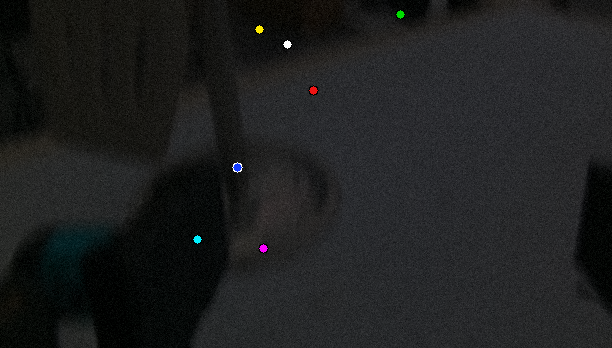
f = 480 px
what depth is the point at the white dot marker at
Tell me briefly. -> 232.6 cm.
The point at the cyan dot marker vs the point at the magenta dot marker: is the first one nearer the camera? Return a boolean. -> True
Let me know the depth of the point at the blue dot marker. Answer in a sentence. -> I'd estimate 33.5 cm.
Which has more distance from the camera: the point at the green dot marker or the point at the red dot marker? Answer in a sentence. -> My answer is the point at the green dot marker.
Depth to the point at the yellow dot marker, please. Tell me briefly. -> Roughly 252.5 cm from the viewpoint.
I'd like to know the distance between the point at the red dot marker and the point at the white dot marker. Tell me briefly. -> Close to 191.3 cm.
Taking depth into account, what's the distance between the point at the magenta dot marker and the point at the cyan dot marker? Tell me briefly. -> Approximately 22.1 cm.
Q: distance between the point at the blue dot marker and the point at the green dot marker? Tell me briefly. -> About 248.8 cm apart.
